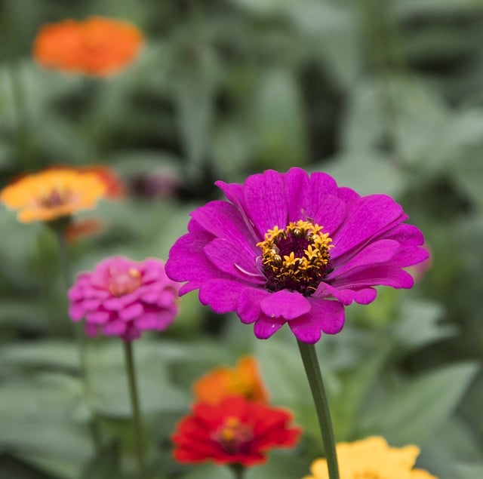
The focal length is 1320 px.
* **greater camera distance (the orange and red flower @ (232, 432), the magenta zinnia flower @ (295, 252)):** the orange and red flower
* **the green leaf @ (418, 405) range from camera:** 0.528 metres
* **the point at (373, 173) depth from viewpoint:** 0.711 metres
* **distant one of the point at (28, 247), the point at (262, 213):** the point at (28, 247)
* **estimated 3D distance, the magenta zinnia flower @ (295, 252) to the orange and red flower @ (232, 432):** 0.102 metres
